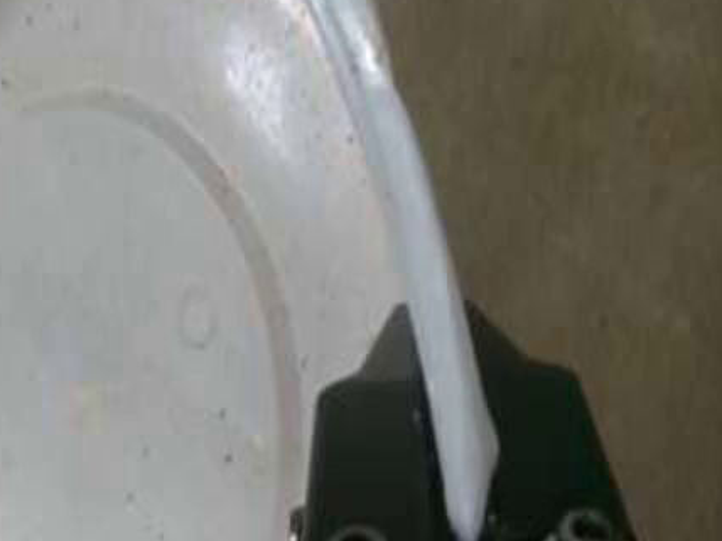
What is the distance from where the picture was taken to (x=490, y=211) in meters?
0.775

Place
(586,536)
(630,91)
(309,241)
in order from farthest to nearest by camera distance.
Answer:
(630,91) > (309,241) > (586,536)

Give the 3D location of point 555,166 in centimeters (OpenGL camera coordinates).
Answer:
(17.6, 7.0, -74.0)

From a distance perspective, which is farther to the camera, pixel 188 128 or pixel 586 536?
pixel 188 128

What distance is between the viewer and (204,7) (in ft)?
0.612

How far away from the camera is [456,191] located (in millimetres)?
777

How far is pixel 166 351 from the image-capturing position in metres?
0.193

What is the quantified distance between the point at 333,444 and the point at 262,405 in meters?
0.081

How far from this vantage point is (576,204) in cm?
73.6

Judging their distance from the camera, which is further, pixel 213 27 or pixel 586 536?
pixel 213 27

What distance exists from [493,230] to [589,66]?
0.142 m

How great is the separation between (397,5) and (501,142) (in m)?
0.139

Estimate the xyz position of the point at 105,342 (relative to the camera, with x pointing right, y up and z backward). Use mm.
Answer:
(-61, -13, -197)

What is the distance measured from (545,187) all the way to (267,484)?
23.53 inches

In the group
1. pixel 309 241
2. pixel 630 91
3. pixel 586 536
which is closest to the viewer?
pixel 586 536

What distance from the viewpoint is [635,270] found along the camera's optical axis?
2.354ft

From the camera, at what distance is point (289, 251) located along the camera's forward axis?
7.19 inches

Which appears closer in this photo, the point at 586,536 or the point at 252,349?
the point at 586,536

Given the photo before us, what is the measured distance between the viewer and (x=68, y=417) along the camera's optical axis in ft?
0.656

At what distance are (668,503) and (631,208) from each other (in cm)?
20.2

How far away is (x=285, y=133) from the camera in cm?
18.1

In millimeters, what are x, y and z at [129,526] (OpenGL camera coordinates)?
(-55, -46, -196)
